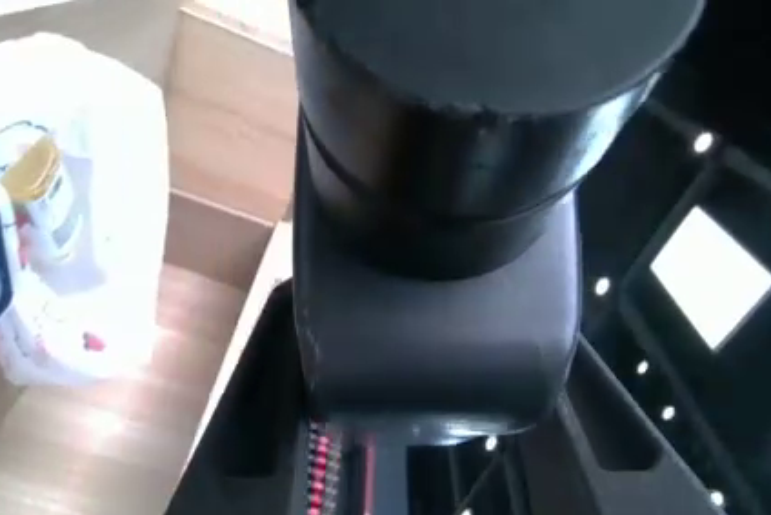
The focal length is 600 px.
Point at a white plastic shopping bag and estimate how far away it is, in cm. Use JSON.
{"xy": [50, 90], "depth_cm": 43.9}
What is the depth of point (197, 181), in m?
1.032
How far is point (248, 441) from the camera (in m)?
0.089
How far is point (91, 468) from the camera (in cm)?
70.6
